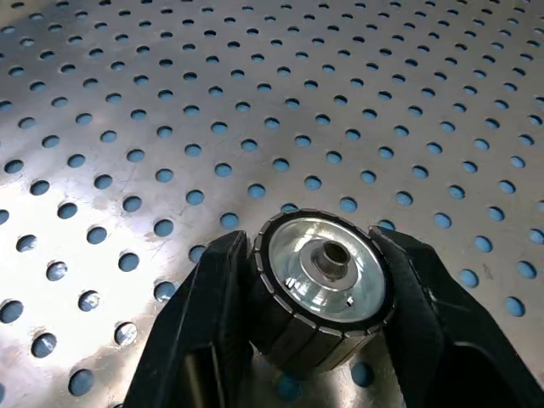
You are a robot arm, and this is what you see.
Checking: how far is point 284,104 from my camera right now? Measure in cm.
Approx. 15.0 centimetres

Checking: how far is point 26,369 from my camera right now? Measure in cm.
Approx. 9.0 centimetres

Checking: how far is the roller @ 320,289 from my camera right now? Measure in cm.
Approx. 7.5 centimetres

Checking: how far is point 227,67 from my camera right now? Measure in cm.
Approx. 16.0 centimetres

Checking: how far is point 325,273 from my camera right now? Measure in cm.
Approx. 7.7 centimetres

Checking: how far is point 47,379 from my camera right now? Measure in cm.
Approx. 8.9 centimetres

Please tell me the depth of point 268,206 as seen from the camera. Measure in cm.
Approx. 12.2 centimetres

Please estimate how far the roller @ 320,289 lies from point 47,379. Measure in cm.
Approx. 7.7 centimetres

